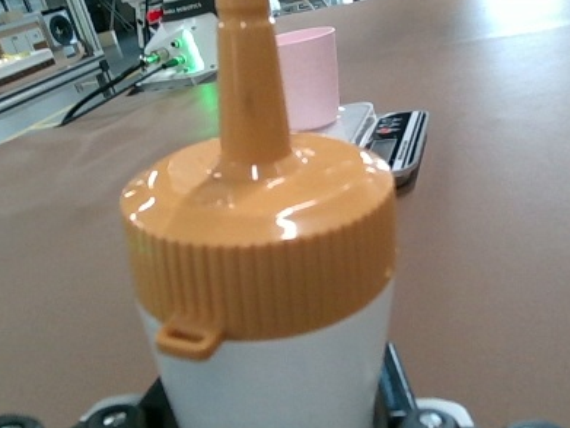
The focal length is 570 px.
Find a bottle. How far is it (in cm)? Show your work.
Location: (260, 228)
Opposite edges: (127, 235), (394, 235)
Apparent size = 394 - 127 = 267 px
Actual size ~ 4.8 cm
Distance from the camera = focal length * actual size / apparent size = 570 * 4.8 / 267 = 10.2 cm
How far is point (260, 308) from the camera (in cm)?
9.5
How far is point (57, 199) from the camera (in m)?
0.61
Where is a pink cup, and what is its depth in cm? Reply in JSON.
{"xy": [305, 50], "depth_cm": 48.3}
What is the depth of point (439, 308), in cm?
31.0
